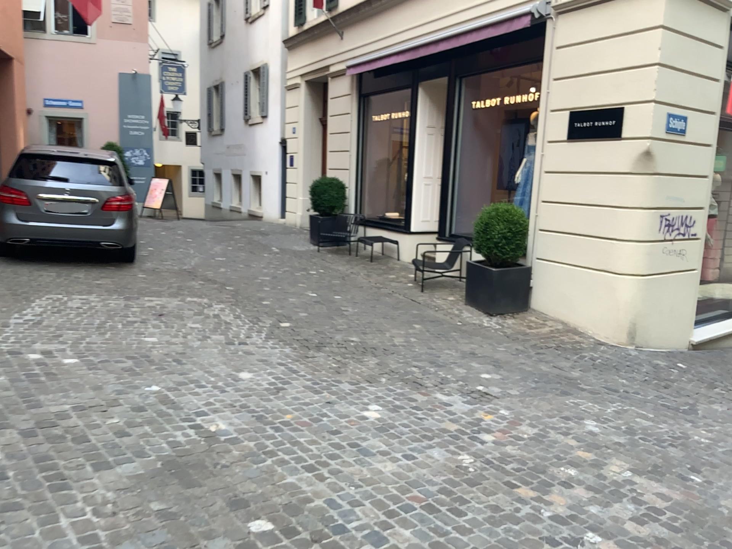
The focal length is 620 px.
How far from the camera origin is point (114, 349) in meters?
4.85

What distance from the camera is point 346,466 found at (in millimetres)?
3232

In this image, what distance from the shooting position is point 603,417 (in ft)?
15.2

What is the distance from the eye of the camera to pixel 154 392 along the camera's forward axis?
3969 millimetres

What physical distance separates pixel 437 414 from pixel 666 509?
1493mm

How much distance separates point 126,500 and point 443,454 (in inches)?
69.2

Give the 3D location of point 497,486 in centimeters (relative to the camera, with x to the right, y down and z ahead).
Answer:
(72, 111, 324)

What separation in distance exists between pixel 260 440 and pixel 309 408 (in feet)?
2.09

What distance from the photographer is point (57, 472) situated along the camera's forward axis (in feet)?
9.10

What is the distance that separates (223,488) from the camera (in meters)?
2.81

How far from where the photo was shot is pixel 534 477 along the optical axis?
341cm

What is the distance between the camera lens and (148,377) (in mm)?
4242

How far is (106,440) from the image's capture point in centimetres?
316

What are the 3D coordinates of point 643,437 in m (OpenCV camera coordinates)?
(1.98, 1.13, 4.30)

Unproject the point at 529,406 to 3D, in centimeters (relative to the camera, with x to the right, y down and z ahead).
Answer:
(129, 100, 472)
